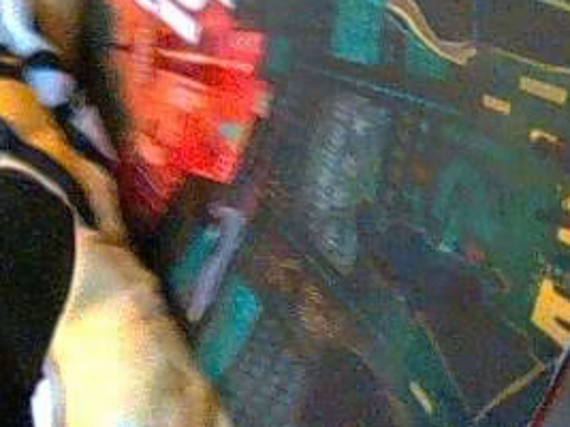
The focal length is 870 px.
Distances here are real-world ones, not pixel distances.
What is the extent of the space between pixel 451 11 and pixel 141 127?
0.126 m

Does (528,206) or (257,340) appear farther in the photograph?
(257,340)

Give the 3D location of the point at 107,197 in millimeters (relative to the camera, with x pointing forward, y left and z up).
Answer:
(227, 46, 5)

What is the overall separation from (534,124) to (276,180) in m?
0.066

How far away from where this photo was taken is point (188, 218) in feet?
0.635

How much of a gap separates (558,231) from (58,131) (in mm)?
176

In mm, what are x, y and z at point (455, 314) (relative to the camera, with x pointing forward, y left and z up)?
(107, -21, -12)

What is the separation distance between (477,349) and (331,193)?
39mm

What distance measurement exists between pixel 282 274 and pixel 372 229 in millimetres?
32

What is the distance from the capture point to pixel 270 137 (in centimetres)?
15.3

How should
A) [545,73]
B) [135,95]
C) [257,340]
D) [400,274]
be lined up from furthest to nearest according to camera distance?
[135,95] → [257,340] → [400,274] → [545,73]

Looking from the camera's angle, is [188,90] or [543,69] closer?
[543,69]

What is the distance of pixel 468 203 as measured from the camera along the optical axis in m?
0.104

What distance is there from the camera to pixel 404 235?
4.59 inches

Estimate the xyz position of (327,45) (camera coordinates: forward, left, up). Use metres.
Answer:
(0.135, -0.007, 0.027)

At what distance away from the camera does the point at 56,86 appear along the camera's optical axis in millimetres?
247

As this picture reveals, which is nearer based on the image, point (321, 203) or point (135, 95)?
point (321, 203)

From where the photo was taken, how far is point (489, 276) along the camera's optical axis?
0.332 feet

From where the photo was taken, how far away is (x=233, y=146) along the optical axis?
0.559 ft

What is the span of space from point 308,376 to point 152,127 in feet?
0.290

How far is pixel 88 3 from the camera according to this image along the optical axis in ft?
0.835

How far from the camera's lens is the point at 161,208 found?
20.8 cm

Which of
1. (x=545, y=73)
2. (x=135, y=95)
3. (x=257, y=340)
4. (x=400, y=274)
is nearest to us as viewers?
(x=545, y=73)
